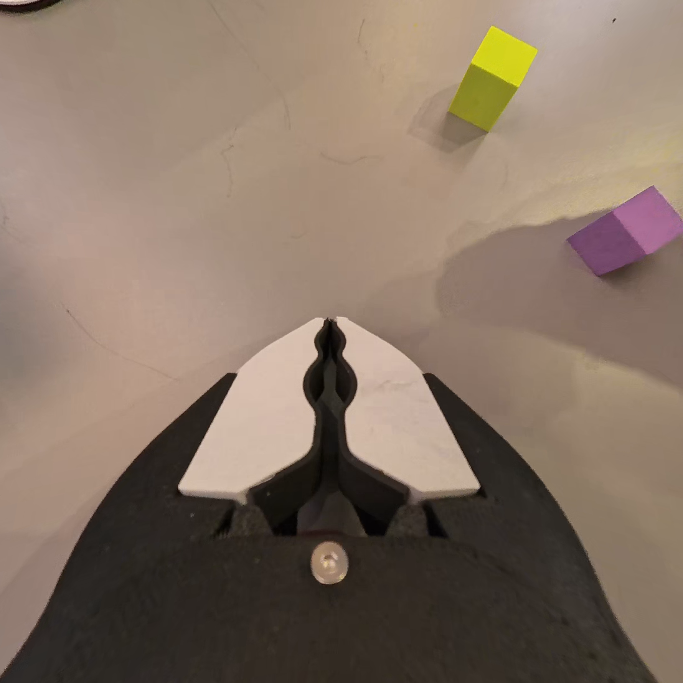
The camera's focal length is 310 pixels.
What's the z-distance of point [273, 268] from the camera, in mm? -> 149 millimeters
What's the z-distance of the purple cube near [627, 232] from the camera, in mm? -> 141 millimeters
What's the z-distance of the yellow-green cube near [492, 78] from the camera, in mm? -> 152 millimeters
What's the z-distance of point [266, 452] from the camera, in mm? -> 70 millimeters
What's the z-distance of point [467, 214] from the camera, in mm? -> 164 millimeters
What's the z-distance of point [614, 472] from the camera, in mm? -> 146 millimeters
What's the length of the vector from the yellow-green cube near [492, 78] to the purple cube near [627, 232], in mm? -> 94 millimeters
